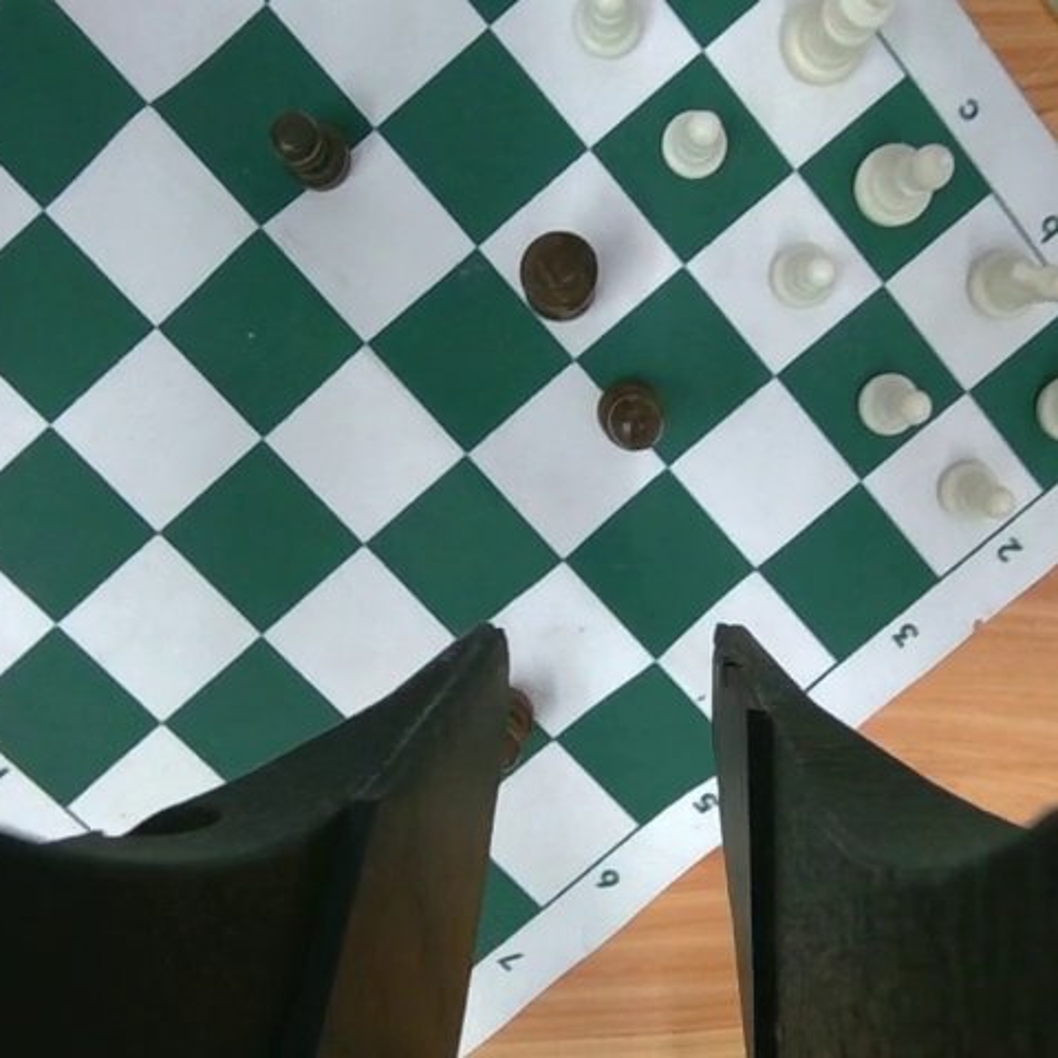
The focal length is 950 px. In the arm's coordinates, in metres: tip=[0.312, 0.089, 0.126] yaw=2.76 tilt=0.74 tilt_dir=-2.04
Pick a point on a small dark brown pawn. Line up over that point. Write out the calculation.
Small dark brown pawn: at (314, 148)
Where the gripper would land: (593, 545)
Gap right in the image ≈ -0.061 m
Gap up in the image ≈ 0.094 m
Image right, in the arm's axes = (cos(yaw), sin(yaw)) = (cos(2.76), sin(2.76)) = (-0.928, 0.372)
Image up, in the arm's axes = (-sin(yaw), cos(yaw)) = (-0.372, -0.928)
Move = gap right × image right + gap up × image up = -0.061 × (-0.928, 0.372) + 0.094 × (-0.372, -0.928) = (0.022, -0.110) m
New position = tip + move = (0.312, 0.089) + (0.022, -0.110) = (0.334, -0.021) m
Length of the move = √(0.022² + (-0.110)²) = 0.112 m
Lined up before the move (within 0.02 m)? 0.112 ≥ 0.02, so no
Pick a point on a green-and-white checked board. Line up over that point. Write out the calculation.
Green-and-white checked board: at (184, 452)
Where the gripper would land: (593, 545)
Gap right in the image ≈ -0.105 m
Gap up in the image ≈ 0.025 m
Image right, in the arm's axes = (cos(yaw), sin(yaw)) = (cos(2.76), sin(2.76)) = (-0.928, 0.372)
Image up, in the arm's axes = (-sin(yaw), cos(yaw)) = (-0.372, -0.928)
Move = gap right × image right + gap up × image up = -0.105 × (-0.928, 0.372) + 0.025 × (-0.372, -0.928) = (0.088, -0.062) m
New position = tip + move = (0.312, 0.089) + (0.088, -0.062) = (0.400, 0.027) m
Length of the move = √(0.088² + (-0.062)²) = 0.108 m
Lined up before the move (within 0.02 m)? 0.108 ≥ 0.02, so no
